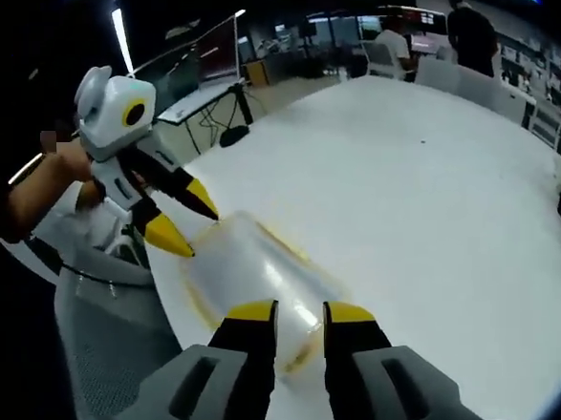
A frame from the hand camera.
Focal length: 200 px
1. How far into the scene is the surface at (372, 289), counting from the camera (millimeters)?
203 millimeters.
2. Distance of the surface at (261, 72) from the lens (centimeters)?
402.4 centimeters.
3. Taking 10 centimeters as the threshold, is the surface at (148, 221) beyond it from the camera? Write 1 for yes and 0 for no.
1
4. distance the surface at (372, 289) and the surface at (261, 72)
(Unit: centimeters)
515.0 centimeters.
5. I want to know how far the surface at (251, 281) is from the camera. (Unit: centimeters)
25.0 centimeters.
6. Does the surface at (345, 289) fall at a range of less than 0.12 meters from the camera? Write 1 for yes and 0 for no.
0
